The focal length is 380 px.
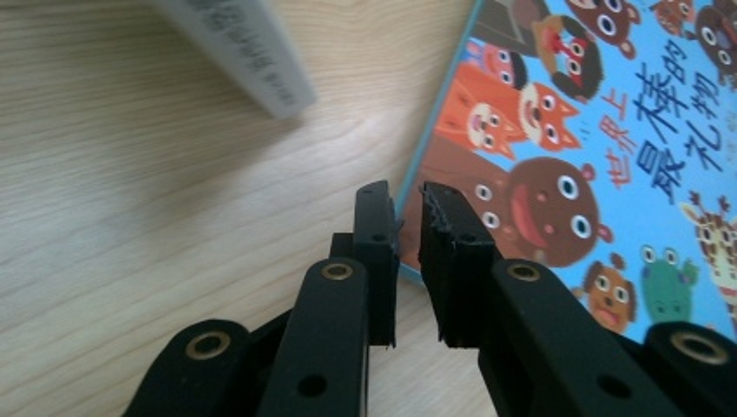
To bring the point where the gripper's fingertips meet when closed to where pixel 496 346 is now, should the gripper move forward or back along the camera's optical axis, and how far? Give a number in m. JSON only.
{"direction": "back", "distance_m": 0.039}

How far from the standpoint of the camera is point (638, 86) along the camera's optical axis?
0.666ft

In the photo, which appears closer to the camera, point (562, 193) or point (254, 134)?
point (254, 134)

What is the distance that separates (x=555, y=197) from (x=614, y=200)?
37 mm

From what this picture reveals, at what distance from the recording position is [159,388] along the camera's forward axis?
0.05 m

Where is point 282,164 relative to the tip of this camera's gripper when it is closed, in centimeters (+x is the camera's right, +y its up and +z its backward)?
(-3.9, 1.7, -1.7)

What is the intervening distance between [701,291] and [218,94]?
23.6cm

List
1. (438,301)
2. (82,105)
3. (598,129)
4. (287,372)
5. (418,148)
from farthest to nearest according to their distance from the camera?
(598,129), (418,148), (82,105), (438,301), (287,372)

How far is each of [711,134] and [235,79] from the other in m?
0.26

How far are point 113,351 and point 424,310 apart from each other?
0.310 ft

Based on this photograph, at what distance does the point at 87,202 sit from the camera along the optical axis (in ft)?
0.34

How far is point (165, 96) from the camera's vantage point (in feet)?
0.39

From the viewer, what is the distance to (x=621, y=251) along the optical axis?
0.565 feet

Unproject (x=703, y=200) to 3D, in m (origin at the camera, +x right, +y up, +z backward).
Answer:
(0.181, 0.004, -0.203)

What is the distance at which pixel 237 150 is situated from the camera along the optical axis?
12.4 centimetres

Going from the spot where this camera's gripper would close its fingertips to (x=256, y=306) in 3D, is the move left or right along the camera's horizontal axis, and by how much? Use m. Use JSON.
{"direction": "left", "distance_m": 0.044}

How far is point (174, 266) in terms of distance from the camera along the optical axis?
109 millimetres

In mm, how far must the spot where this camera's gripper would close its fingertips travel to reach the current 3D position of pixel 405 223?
18

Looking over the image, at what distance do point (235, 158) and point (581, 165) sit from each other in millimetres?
153

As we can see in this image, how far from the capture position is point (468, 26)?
0.18 m

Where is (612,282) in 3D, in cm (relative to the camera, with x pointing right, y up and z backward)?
(10.8, -3.3, -16.6)

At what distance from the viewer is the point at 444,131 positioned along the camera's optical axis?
15.5 centimetres

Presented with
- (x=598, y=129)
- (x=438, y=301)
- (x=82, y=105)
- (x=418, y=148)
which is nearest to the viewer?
(x=438, y=301)

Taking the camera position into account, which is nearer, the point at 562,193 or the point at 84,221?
the point at 84,221

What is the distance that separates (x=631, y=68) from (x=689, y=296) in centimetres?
12.2

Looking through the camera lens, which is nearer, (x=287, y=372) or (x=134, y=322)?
(x=287, y=372)

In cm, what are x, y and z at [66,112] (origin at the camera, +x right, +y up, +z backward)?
(-8.7, 2.8, -10.8)
